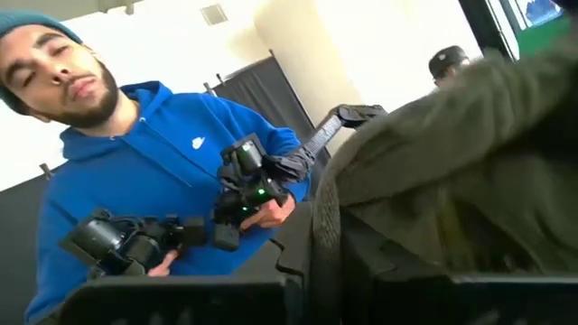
In this photo, of the point at [376, 24] and the point at [421, 183], the more distant one is the point at [376, 24].
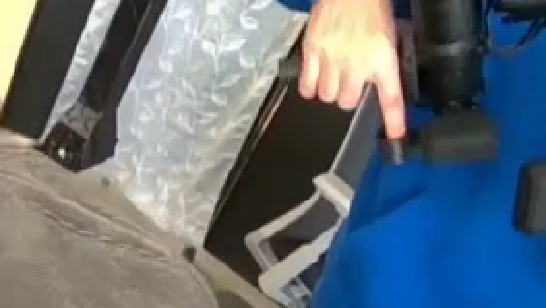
In this photo, of the point at [330, 181] and the point at [510, 285], the more distant one is the point at [330, 181].
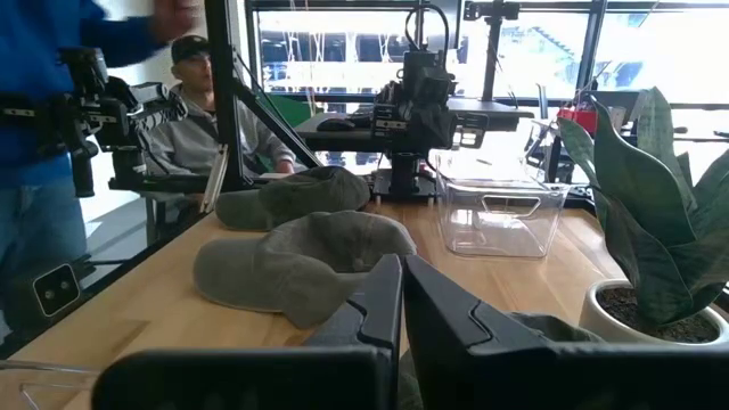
In this photo, of the point at [285, 82] and the point at [477, 259], the more distant one is the point at [285, 82].
